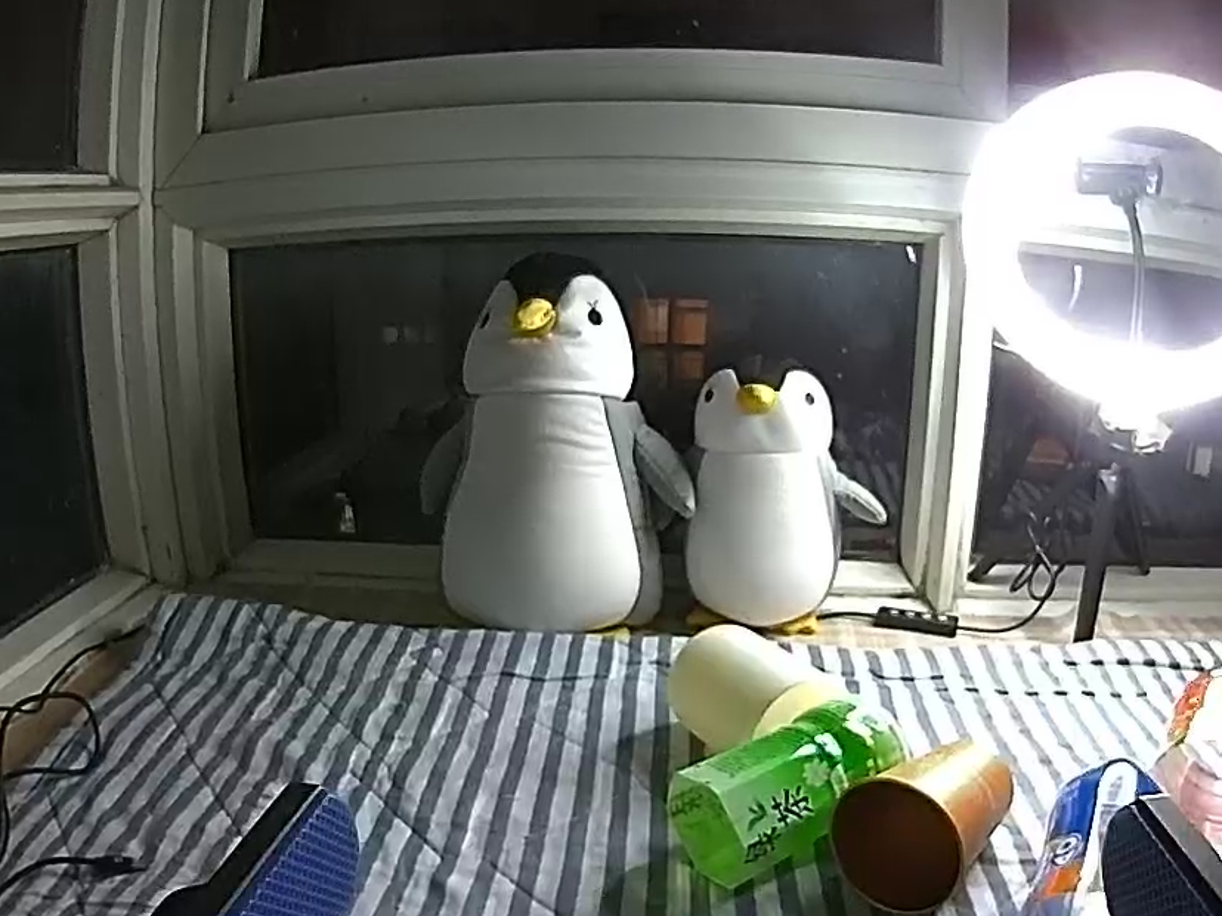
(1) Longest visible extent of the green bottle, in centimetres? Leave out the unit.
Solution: 12.7
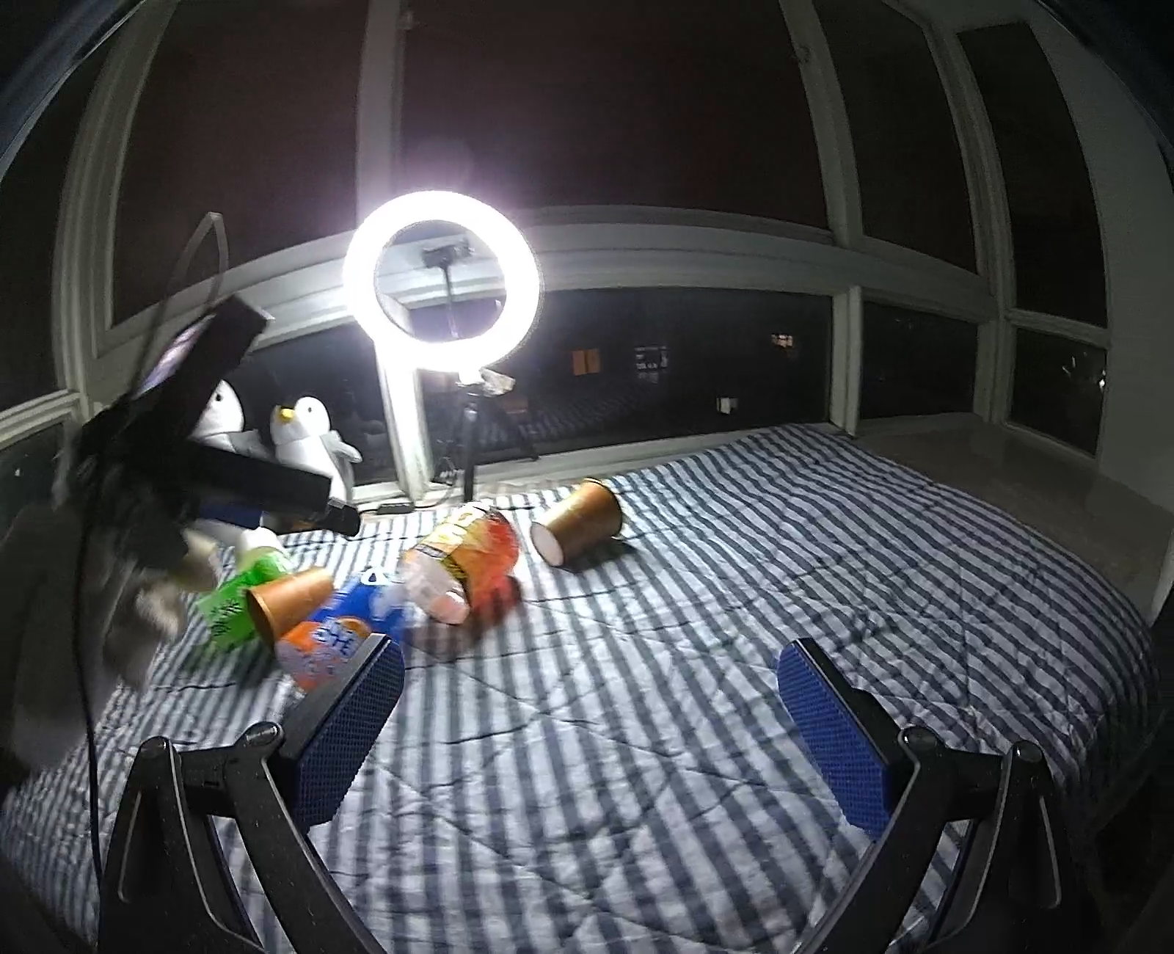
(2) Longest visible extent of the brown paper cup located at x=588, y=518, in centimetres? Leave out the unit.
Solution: 10.5
